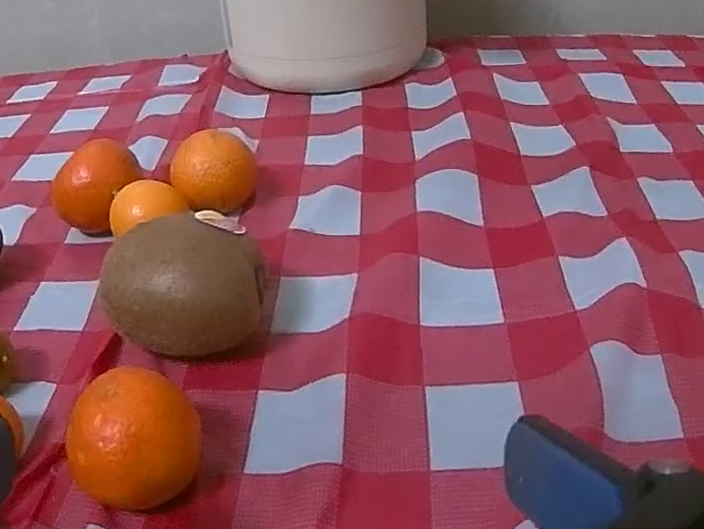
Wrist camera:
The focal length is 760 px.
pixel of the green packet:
Not found.
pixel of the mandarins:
column 133, row 437
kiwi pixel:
column 180, row 286
